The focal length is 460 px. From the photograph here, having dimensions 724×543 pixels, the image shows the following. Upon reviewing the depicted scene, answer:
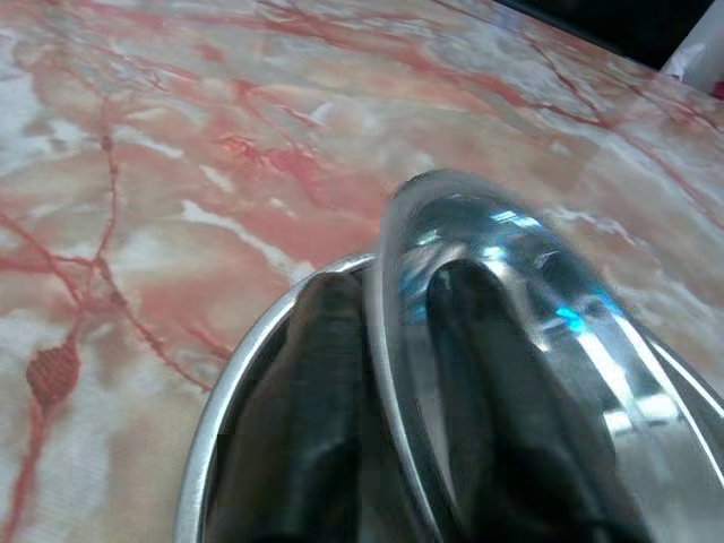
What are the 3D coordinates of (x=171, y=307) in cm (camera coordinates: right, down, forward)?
(-7.2, 1.4, 17.0)

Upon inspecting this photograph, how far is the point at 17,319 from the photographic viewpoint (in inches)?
5.90

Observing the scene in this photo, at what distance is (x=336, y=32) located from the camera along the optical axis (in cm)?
41.1

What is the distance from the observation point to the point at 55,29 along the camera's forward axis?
0.277 m

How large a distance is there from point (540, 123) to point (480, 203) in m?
0.305

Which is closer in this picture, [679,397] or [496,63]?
[679,397]

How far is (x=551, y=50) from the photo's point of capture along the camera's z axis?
23.42 inches

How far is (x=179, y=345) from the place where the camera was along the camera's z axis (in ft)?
0.524

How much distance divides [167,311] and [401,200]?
10.5 centimetres

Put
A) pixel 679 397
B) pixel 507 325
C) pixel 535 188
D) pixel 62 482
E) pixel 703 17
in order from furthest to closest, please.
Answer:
pixel 703 17 → pixel 535 188 → pixel 679 397 → pixel 62 482 → pixel 507 325

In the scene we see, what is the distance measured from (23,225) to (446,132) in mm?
261

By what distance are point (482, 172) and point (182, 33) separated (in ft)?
0.764

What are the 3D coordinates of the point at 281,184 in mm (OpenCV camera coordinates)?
(-43, -43, 237)

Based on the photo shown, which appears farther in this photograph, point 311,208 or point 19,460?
point 311,208

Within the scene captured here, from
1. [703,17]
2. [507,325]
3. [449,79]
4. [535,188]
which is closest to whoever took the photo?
[507,325]

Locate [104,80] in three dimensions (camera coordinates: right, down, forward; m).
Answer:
(-0.147, -0.106, 0.255)

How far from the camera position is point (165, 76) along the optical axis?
0.276m

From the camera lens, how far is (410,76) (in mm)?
387

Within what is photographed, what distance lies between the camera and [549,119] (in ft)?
1.361

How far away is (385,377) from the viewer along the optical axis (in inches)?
2.76

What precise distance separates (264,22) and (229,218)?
9.87 inches

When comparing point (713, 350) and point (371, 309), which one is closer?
point (371, 309)

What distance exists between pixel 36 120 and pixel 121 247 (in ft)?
0.309
